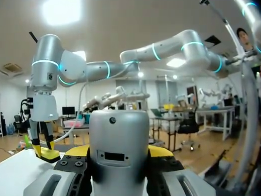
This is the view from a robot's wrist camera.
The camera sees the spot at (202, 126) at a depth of 331 cm.
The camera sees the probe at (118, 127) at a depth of 7 cm.
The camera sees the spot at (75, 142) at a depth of 262 cm.
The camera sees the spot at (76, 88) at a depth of 427 cm.
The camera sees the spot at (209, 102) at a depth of 309 cm.
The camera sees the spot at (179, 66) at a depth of 436 cm.
